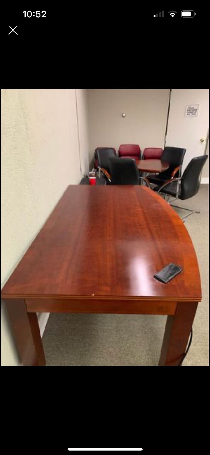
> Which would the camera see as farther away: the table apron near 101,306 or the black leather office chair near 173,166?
the black leather office chair
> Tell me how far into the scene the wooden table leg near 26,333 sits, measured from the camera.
roughly 123.8 centimeters
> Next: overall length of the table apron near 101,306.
roughly 62.4 centimeters
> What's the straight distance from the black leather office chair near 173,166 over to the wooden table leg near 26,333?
roughly 379.2 centimeters
